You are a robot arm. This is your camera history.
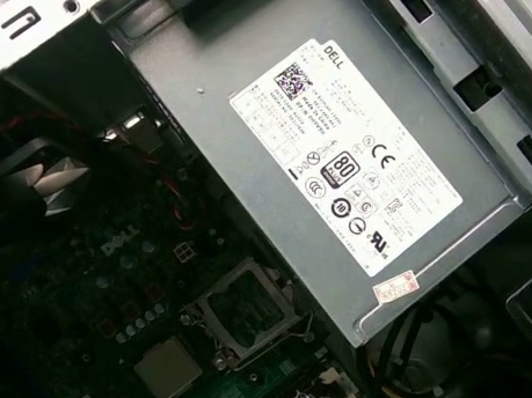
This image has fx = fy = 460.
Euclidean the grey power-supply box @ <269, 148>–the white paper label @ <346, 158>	1.0 inches
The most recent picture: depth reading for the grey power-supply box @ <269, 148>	6.3 inches
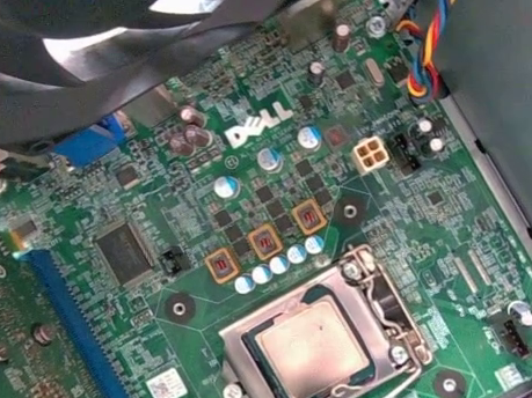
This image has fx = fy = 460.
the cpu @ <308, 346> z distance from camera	6.5 inches
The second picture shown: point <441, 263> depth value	6.6 inches
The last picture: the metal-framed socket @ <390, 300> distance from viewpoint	6.6 inches
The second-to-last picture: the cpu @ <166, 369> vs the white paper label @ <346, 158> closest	the white paper label
